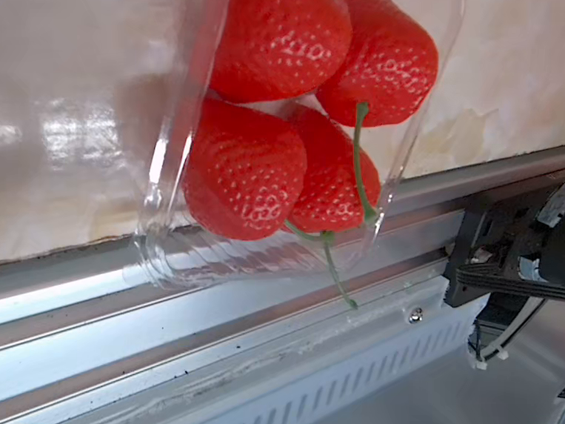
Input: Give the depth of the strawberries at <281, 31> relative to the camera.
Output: 12.5 cm
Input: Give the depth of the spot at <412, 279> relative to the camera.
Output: 30.6 cm
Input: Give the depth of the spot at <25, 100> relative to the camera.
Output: 11.8 cm
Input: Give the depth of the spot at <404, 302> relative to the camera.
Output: 30.8 cm
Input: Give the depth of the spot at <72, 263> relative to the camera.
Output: 14.8 cm
